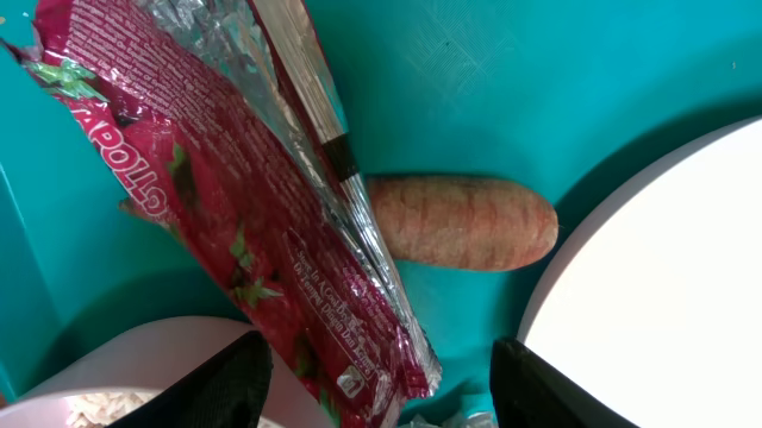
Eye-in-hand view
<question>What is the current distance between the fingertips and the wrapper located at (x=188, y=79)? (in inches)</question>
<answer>It's 3.0 in.</answer>
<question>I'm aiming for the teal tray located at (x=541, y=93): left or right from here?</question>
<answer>Right, I think.</answer>
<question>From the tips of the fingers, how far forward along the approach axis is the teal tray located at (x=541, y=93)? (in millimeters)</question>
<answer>Around 51 mm forward.</answer>
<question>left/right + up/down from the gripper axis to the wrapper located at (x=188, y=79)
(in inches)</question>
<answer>Go 1.5 in left and 2.5 in up.</answer>
